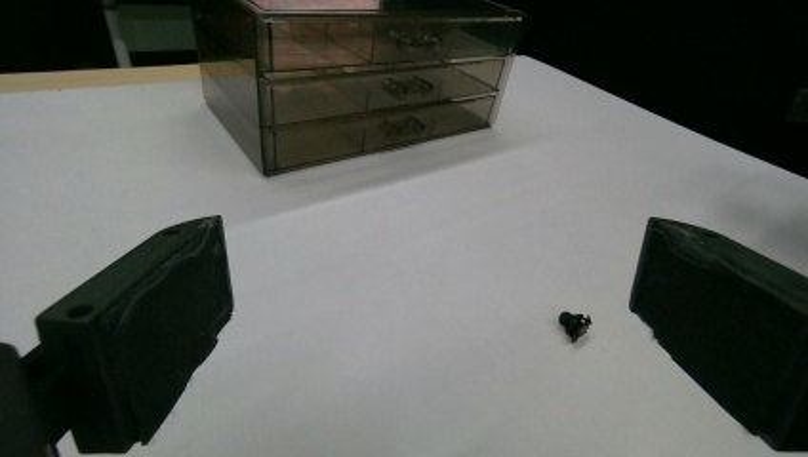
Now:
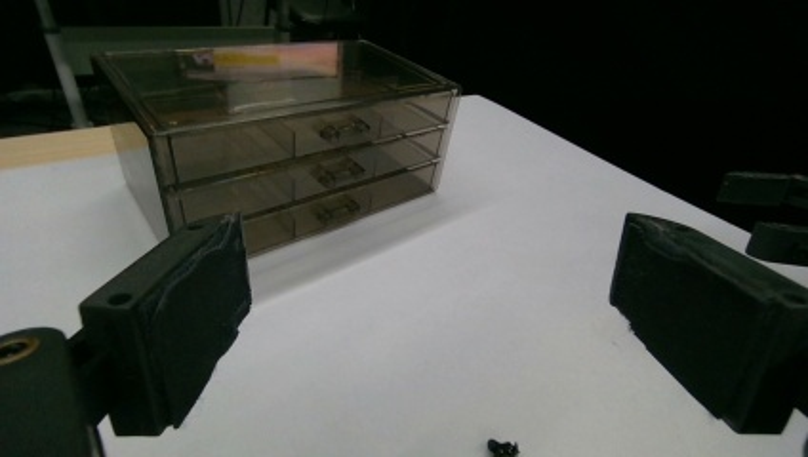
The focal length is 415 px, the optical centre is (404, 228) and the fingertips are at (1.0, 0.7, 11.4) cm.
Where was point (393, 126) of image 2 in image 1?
[461, 47]
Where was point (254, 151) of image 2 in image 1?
[337, 52]
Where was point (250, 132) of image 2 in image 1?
[337, 30]
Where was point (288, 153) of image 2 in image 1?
[367, 58]
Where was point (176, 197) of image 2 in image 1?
[269, 86]
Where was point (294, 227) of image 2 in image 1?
[364, 140]
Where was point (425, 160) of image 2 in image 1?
[486, 92]
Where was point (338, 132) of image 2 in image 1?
[413, 42]
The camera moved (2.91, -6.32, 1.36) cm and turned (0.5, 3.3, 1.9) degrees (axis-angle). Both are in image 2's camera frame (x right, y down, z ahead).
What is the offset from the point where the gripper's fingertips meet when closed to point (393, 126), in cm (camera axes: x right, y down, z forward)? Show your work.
In image 1: (461, 47)
Lens distortion: small
With the camera's turn undone = (461, 47) rotated by (-0.5, -3.3, -1.9) degrees = (431, 51)
Shift in y = 51 - 126 = -75 px
Pixels from centre = 51 - 228 = -177 px
Depth = (focal length * move down - pixels from centre * move ahead) / shift = (415 * (-6.32) - (-177) * 1.36) / (-75) = (-2622.8 - (-240.72)) / (-75) = -2382.08 / (-75) = 31.8 cm
Right of the camera = (x - centre x) * depth / focal length = (393 - 404) * 31.8 / 415 = -0.8 cm
Down from the camera = (y - centre y) * depth / focal length = (126 - 228) * 31.8 / 415 = -7.8 cm
Offset = (right, down, depth) - fingertips = (-0.8, -7.8, 31.8) - (1.0, 0.7, 11.4) = (-1.8, -8.5, 20.4) cm
Would the fingertips close on that exact spot? no
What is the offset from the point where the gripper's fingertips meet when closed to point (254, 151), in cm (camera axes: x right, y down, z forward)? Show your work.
In image 1: (337, 52)
Lens distortion: small
With the camera's turn undone = (337, 52) rotated by (-0.5, -3.3, -1.9) degrees = (307, 57)
Shift in y = 57 - 151 = -94 px
Pixels from centre = 57 - 228 = -171 px
Depth = (focal length * move down - pixels from centre * move ahead) / shift = (415 * (-6.32) - (-171) * 1.36) / (-94) = (-2622.8 - (-232.56)) / (-94) = -2390.24 / (-94) = 25.4 cm
Right of the camera = (x - centre x) * depth / focal length = (254 - 404) * 25.4 / 415 = -9.2 cm
Down from the camera = (y - centre y) * depth / focal length = (151 - 228) * 25.4 / 415 = -4.7 cm
Offset = (right, down, depth) - fingertips = (-9.2, -4.7, 25.4) - (1.0, 0.7, 11.4) = (-10.2, -5.4, 14.0) cm
Would the fingertips close on that exact spot? no
